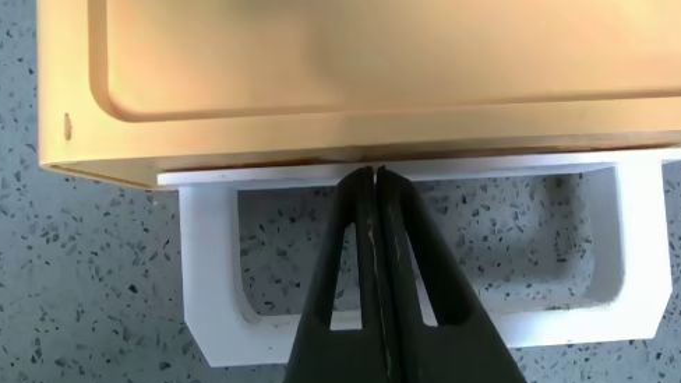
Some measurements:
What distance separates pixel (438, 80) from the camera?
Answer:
10.4 cm
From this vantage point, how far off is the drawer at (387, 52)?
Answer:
10.5 cm
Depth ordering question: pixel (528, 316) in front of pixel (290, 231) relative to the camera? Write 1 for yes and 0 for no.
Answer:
1
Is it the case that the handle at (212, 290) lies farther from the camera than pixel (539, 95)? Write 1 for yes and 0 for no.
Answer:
1
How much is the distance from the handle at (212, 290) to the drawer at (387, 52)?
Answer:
8.1 cm
